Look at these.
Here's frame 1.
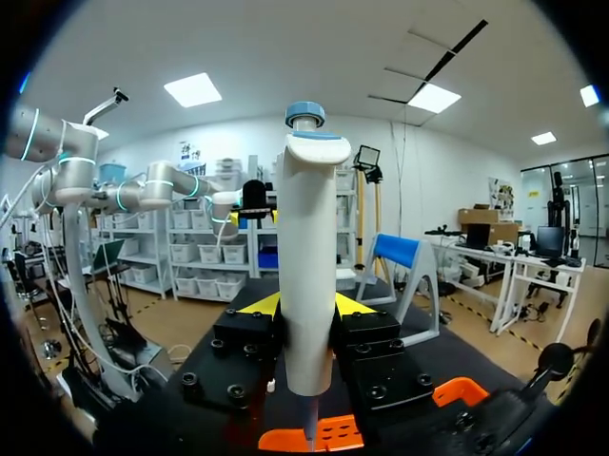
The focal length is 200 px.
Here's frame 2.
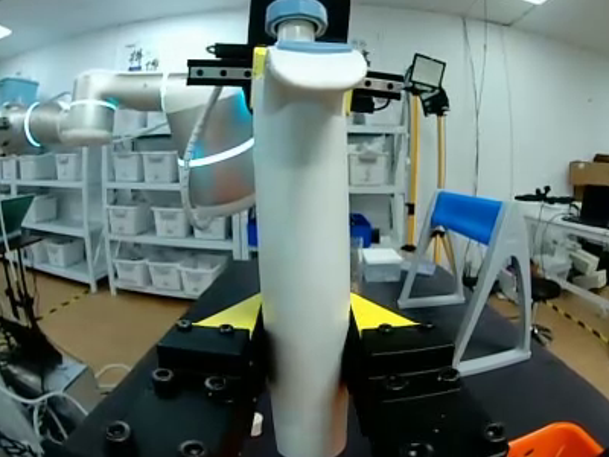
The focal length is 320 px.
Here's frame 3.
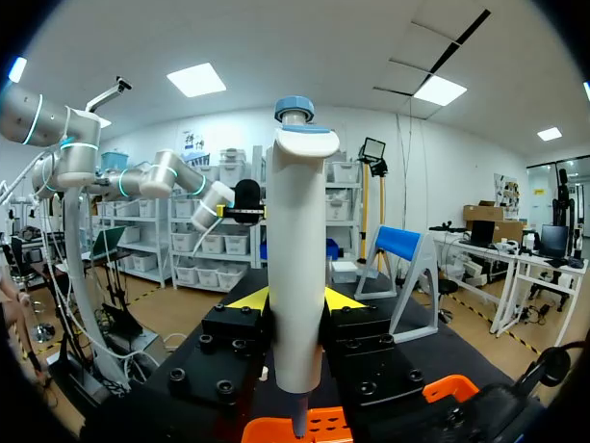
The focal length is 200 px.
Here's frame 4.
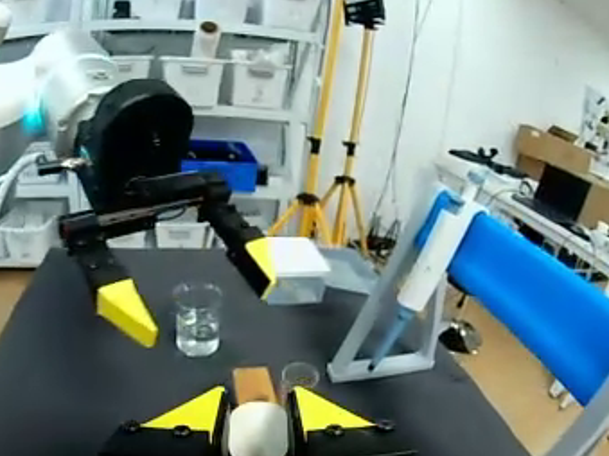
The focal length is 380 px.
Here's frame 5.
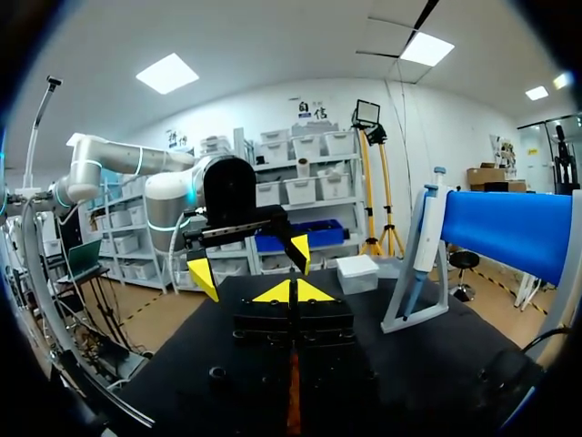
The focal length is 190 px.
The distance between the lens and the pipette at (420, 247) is 0.22 m.
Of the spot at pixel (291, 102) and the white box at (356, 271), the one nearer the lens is the white box at (356, 271).
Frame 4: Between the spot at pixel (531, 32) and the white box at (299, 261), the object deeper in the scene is the spot at pixel (531, 32).
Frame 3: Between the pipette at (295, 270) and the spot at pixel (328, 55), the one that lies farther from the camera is the spot at pixel (328, 55).
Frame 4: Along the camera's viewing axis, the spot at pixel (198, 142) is 2.22 m out.
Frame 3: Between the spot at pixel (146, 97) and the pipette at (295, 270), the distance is 3.28 m.
